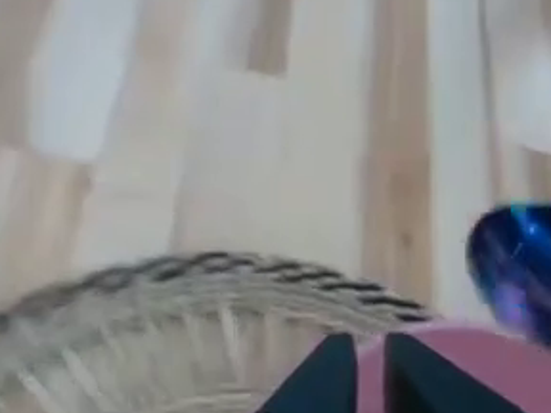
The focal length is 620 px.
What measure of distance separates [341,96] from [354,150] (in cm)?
3.9

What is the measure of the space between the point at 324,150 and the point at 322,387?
27.4 centimetres

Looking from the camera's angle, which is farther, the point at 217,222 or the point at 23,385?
the point at 217,222

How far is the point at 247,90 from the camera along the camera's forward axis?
36.0 centimetres

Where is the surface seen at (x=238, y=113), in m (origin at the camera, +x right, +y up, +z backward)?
(-0.020, 0.051, -0.351)

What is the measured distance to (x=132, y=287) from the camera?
283 mm

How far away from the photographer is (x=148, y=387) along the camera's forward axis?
26.4cm

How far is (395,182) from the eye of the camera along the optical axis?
34.5 cm

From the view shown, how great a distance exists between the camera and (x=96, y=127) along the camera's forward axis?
330 mm

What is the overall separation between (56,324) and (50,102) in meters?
0.12

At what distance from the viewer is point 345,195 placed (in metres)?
0.34

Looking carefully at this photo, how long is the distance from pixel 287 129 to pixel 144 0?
11.9 cm

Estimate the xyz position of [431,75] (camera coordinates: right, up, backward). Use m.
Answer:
(0.099, 0.083, -0.394)

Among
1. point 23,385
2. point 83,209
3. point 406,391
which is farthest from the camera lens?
point 83,209

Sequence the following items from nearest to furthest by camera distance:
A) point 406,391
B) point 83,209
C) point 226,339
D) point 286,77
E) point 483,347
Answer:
point 406,391 < point 483,347 < point 226,339 < point 83,209 < point 286,77

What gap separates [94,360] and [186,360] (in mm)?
39

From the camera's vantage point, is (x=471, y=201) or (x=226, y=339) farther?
(x=471, y=201)

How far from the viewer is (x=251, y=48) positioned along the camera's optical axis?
1.238 feet

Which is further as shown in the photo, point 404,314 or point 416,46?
point 416,46

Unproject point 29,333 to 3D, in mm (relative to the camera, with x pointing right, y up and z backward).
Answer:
(-104, -54, -265)

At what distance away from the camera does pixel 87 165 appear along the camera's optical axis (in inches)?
12.50

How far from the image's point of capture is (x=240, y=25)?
0.39 m

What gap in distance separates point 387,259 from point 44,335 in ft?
0.55
